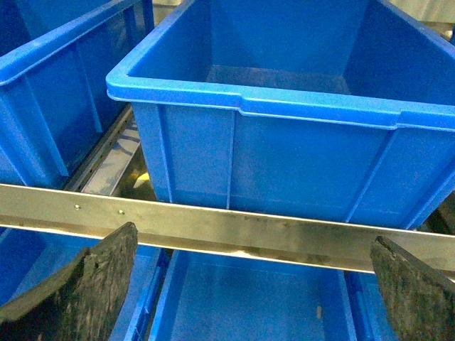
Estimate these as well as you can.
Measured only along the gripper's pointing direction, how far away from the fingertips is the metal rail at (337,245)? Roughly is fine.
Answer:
6 in
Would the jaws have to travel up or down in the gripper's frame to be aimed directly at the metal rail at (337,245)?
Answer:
down
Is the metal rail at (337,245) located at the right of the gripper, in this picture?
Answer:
yes
